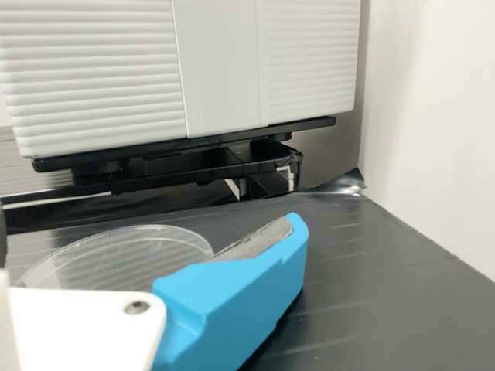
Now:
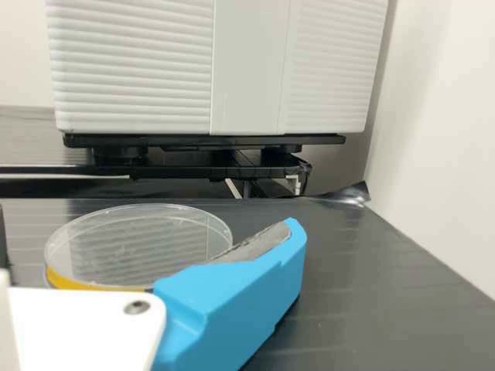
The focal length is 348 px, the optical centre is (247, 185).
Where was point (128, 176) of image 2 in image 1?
[110, 192]
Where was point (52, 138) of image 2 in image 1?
[29, 161]
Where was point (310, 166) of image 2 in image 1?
[301, 155]
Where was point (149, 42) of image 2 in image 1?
[106, 48]
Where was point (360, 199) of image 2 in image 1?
[356, 187]
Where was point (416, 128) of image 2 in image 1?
[408, 101]
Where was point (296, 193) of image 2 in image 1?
[289, 187]
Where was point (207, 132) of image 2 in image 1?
[185, 136]
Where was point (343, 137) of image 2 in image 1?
[333, 118]
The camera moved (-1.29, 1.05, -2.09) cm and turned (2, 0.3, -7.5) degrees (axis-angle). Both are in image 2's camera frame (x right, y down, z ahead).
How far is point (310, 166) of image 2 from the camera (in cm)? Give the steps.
In image 1: (301, 155)
Lens distortion: small
Without the rotation = (301, 155) rotated by (-2, -0.3, 7.5) degrees = (302, 174)
Disparity in x = 302 - 310 = -8 px, too small to triangulate
Depth by eye ≈ 40.0 cm
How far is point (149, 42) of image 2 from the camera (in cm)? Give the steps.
In image 1: (106, 48)
Lens distortion: small
Without the rotation = (106, 48) rotated by (-2, -0.3, 7.5) degrees = (124, 45)
Disparity in x = 124 - 149 = -25 px
Pixels from centre = 124 - 247 = -123 px
Depth = (focal length * move right - pixels from centre * move ahead) / disparity = (348 * (-1.29) - (-123) * (-2.09)) / (-25) = (-448.92 - 257.07) / (-25) = -705.99 / (-25) = 28.2 cm
